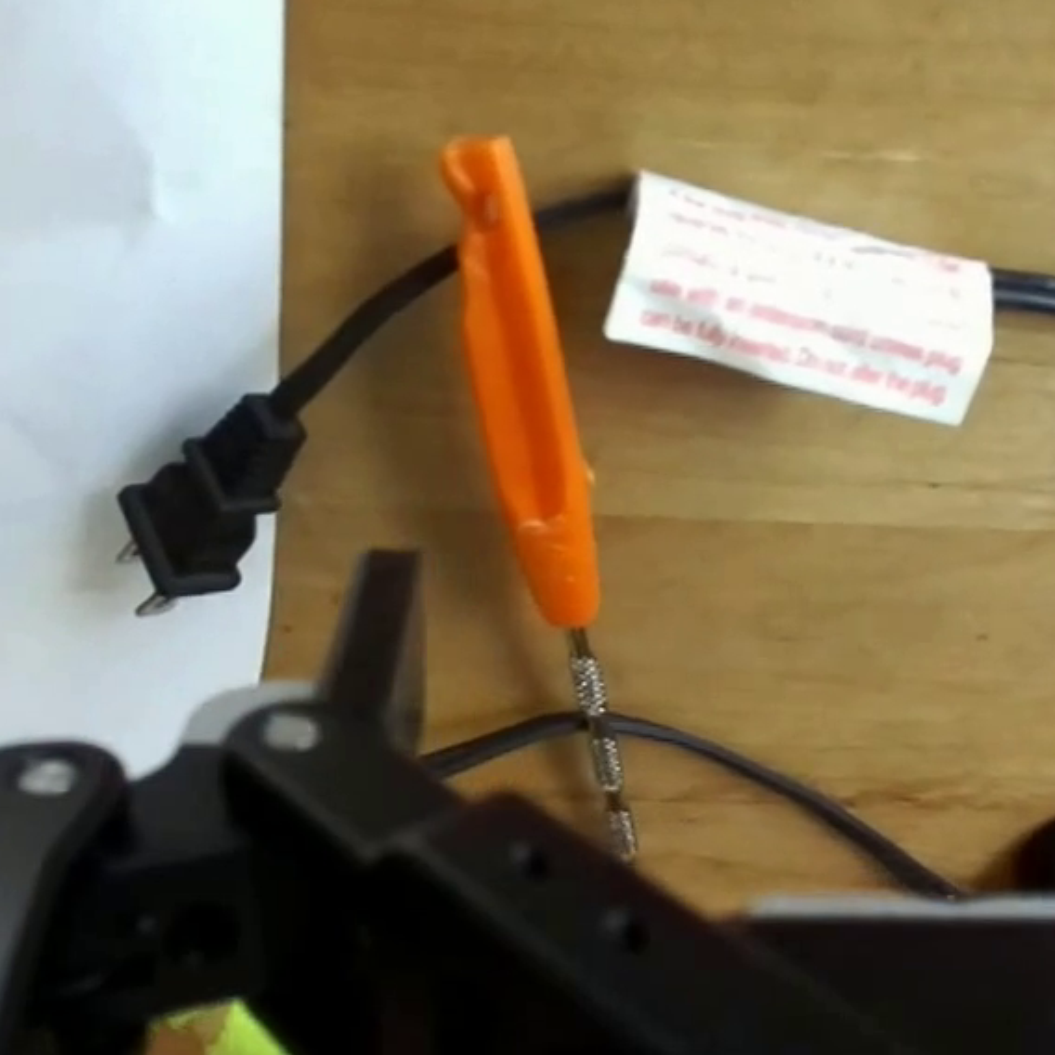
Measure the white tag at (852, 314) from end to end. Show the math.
Real size ≈ 6.5 cm
Opposite edges: (627, 255), (988, 350)
Size in pixels = √((988 - 627)² + (350 - 255)²) = 373 px
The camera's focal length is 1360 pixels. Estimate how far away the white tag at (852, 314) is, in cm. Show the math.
Distance = focal length · real size / size in pixels = 1360 · 6.5 / 373 = 23.7 cm
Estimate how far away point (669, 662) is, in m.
0.310
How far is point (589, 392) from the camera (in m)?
0.272
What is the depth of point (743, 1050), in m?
0.072
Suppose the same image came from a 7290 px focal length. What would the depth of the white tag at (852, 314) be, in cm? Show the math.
Distance = focal length · real size / size in pixels = 7290 · 6.5 / 373 = 127.0 cm
